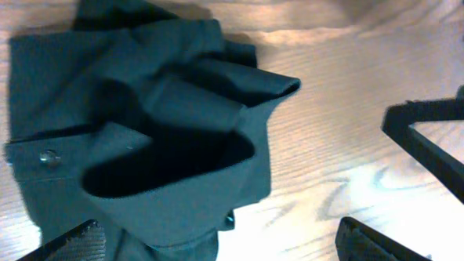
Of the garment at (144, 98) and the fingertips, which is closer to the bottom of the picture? The fingertips are nearer the bottom of the picture than the garment at (144, 98).
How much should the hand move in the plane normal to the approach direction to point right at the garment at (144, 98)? It's 4.8 centimeters left and 2.1 centimeters up in the gripper's frame.
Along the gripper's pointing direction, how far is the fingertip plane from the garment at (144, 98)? That'd be 10.2 centimeters.
